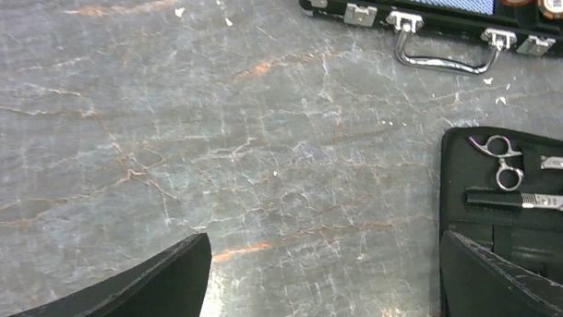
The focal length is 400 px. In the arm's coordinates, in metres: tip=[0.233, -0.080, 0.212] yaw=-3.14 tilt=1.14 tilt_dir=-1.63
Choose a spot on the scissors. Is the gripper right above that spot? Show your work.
Scissors: at (553, 163)
Going straight down, the gripper lands at: (296, 275)
Gap right in the picture ≈ 0.246 m
Gap up in the picture ≈ 0.107 m
Picture right, in the arm's axes = (cos(yaw), sin(yaw)) = (cos(-3.14), sin(-3.14)) = (-1.000, -0.002)
Picture up, in the arm's axes = (-sin(yaw), cos(yaw)) = (0.002, -1.000)
Move = gap right × picture right + gap up × picture up = 0.246 × (-1.000, -0.002) + 0.107 × (0.002, -1.000) = (-0.246, -0.107) m
Target = tip + move = (0.233, -0.080) + (-0.246, -0.107) = (-0.013, -0.187) m
Distance to move = √((-0.246)² + (-0.107)²) = 0.268 m
Lined up (within 0.02 m)? 0.268 ≥ 0.02, so no
